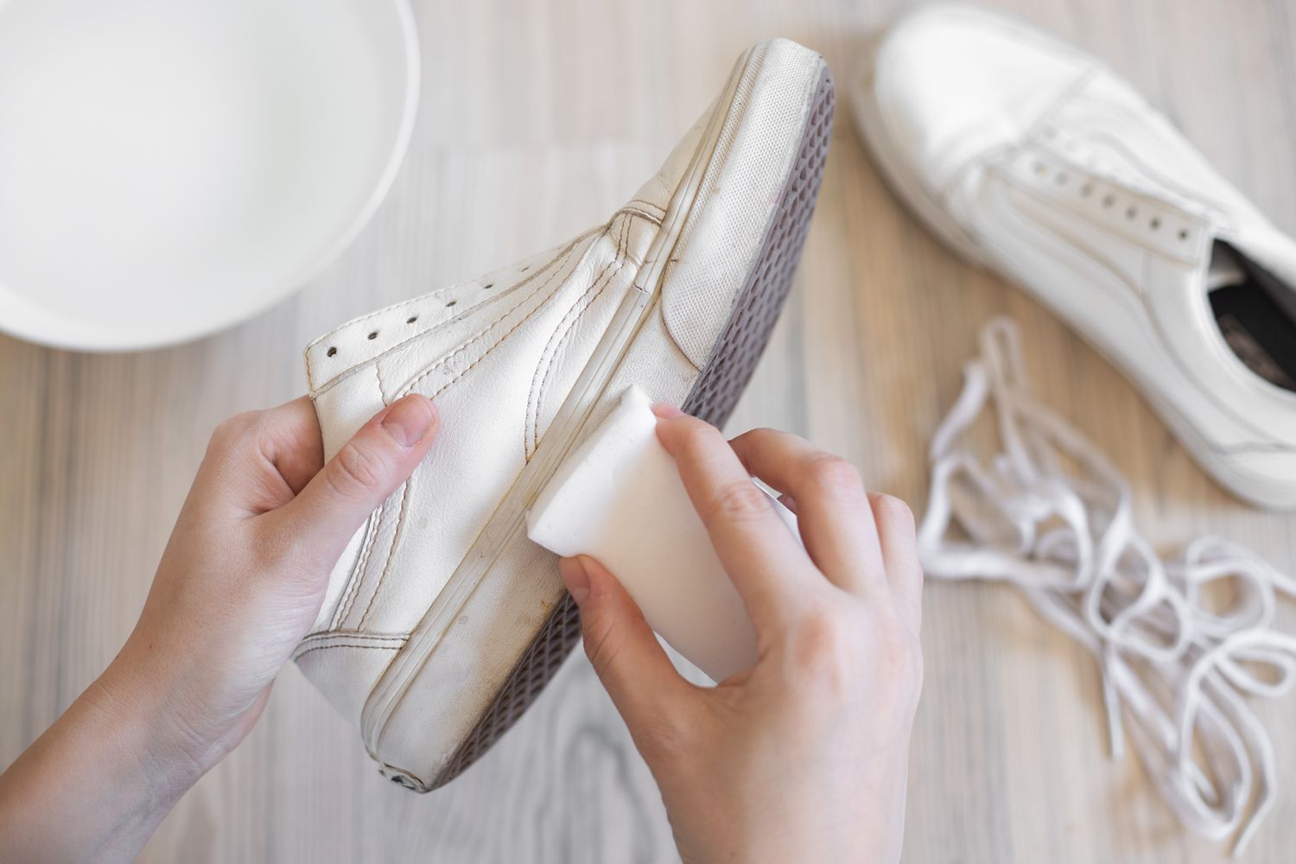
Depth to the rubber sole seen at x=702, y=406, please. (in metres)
The camera is 0.391 m from the rubber sole seen at x=702, y=406.
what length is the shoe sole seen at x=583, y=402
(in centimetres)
I make the shoe sole seen at x=583, y=402 about 25.4 cm.
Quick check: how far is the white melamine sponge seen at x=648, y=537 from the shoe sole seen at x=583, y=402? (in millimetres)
Roughly 47 mm in a straight line.
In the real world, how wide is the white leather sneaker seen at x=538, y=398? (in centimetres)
Somewhere near 10.8 cm.
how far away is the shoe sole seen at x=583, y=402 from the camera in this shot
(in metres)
Somewhere near 0.361 m.
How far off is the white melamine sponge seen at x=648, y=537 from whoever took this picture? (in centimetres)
Maybe 34.4 cm.
